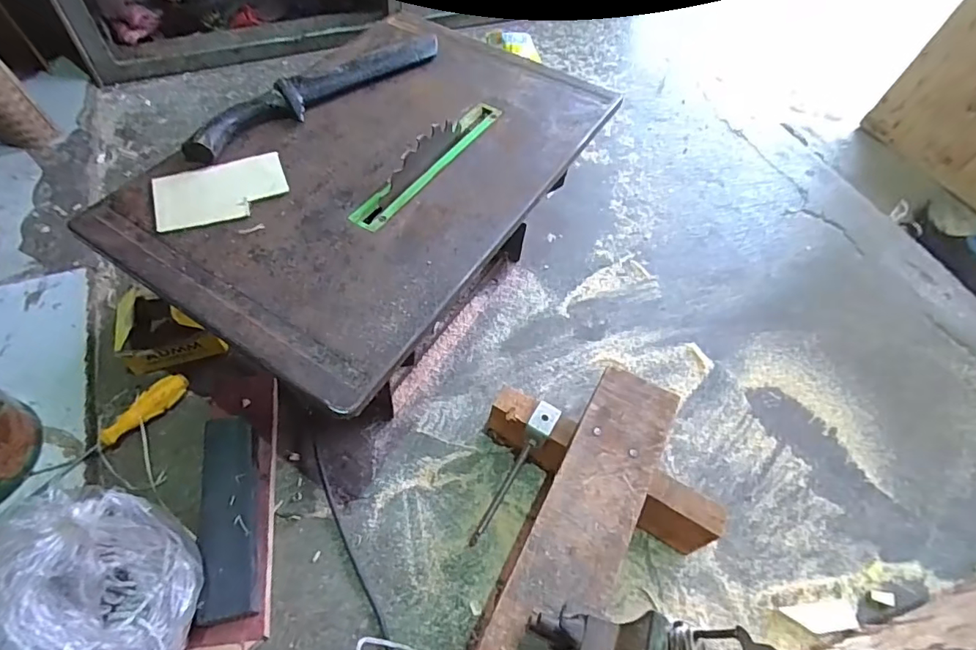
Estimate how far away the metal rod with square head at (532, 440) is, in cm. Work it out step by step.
Edge pixels: (551, 404), (471, 547)
Actual size ≈ 17.6 cm
Apparent size = √((551 - 471)² + (547 - 404)²) = 164 px
Focal length ≈ 520 px
Distance from the camera = focal length · actual size / apparent size = 520 · 17.6 / 164 = 55.8 cm
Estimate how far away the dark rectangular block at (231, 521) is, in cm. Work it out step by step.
Edge pixels: (228, 417), (227, 621)
Actual size ≈ 20.9 cm
Apparent size = √((228 - 227)² + (621 - 417)²) = 204 px
Distance from the camera = focal length · actual size / apparent size = 520 · 20.9 / 204 = 53.3 cm
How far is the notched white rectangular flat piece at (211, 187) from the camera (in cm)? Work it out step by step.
Edge pixels: (153, 208), (286, 178)
Actual size ≈ 13.1 cm
Apparent size = √((286 - 153)² + (208 - 178)²) = 136 px
Distance from the camera = focal length · actual size / apparent size = 520 · 13.1 / 136 = 50.1 cm
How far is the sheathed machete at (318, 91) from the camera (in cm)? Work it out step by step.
Edge pixels: (180, 150), (433, 37)
Actual size ≈ 30.9 cm
Apparent size = √((433 - 180)² + (150 - 37)²) = 277 px
Distance from the camera = focal length · actual size / apparent size = 520 · 30.9 / 277 = 58.0 cm
